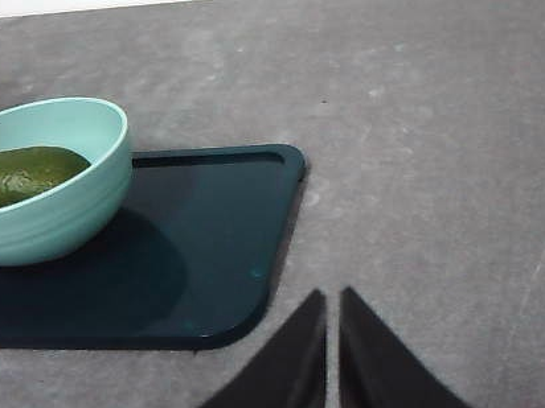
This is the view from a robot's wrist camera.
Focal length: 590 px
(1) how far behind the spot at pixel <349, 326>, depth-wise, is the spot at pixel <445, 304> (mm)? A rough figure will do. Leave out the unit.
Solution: 166
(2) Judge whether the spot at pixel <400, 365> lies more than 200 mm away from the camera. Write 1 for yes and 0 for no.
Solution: 0
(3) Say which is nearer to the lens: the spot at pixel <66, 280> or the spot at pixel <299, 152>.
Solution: spot at pixel <66, 280>
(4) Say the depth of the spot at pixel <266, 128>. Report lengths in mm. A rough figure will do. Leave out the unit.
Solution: 436
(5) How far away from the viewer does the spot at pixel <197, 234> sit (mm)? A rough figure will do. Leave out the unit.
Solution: 343
